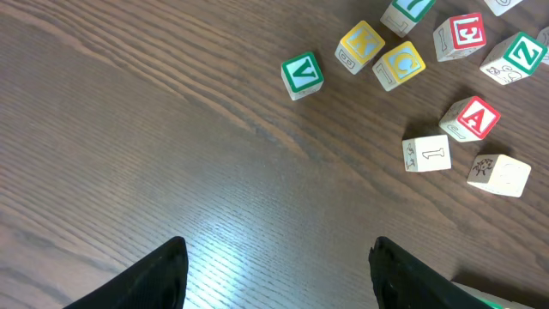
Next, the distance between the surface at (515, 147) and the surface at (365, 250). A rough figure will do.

7 inches.

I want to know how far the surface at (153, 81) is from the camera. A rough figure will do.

11 inches.

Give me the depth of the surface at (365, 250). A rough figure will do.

11 inches.

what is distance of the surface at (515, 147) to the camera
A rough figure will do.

11 inches.

